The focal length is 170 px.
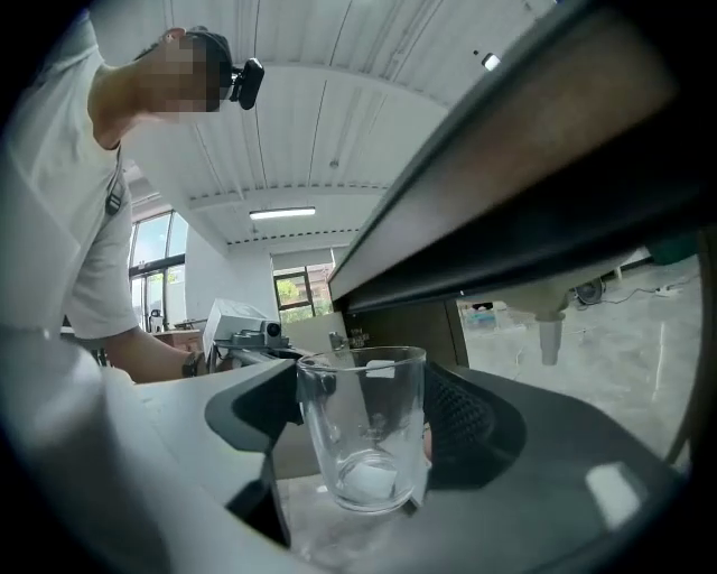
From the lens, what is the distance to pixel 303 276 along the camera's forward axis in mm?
4647

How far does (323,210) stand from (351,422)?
13.168 ft

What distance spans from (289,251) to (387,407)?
499.7 cm

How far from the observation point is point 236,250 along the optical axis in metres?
3.978

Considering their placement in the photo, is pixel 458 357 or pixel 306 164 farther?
pixel 306 164

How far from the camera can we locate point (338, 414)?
61mm

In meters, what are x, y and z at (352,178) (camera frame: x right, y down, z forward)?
(-0.117, -1.872, 2.824)

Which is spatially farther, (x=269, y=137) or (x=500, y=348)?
(x=269, y=137)

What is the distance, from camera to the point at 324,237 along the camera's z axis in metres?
4.819

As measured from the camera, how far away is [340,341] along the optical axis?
1.327ft

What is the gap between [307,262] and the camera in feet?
15.548

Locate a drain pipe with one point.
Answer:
(546, 331)

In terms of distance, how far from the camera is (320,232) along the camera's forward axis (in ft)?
15.409

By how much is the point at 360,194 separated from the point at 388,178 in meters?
0.647

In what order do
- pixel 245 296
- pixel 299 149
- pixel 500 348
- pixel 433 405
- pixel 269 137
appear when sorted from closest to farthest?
pixel 433 405
pixel 500 348
pixel 269 137
pixel 299 149
pixel 245 296

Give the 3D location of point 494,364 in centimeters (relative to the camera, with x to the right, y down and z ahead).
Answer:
(98.5, 60.6, 96.4)

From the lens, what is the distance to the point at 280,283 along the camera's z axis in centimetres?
442.5

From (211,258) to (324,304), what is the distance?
3229 mm
